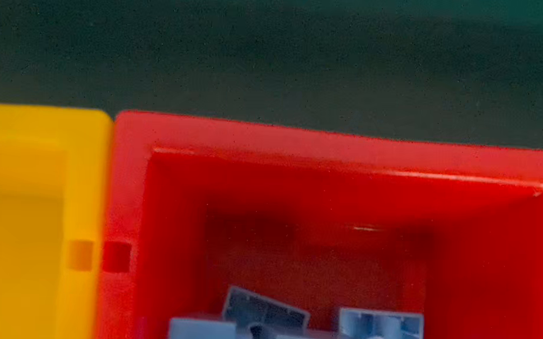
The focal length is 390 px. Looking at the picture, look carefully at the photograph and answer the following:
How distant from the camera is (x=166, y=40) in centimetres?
19.5

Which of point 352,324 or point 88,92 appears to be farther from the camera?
point 88,92

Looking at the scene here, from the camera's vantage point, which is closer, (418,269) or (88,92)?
(418,269)

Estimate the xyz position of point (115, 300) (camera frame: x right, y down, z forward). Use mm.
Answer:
(-38, 30, 94)

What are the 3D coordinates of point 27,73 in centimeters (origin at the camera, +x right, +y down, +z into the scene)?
(-11.2, -4.0, 19.2)

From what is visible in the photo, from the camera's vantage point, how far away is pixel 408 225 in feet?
0.515

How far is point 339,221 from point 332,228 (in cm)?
1.1

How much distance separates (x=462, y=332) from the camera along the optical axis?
0.440 feet

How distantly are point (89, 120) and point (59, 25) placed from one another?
116 mm

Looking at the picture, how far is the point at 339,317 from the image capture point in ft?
0.467

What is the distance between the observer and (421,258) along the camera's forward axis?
0.169m

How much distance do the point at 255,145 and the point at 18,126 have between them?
0.062 meters

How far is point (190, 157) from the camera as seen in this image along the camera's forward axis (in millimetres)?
106

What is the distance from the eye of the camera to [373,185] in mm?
113

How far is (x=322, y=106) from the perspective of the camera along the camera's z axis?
187 millimetres

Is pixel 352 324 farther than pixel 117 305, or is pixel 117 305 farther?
pixel 352 324

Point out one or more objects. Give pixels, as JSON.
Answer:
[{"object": "red bin", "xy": [348, 134]}]

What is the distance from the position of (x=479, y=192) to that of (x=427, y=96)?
0.282ft
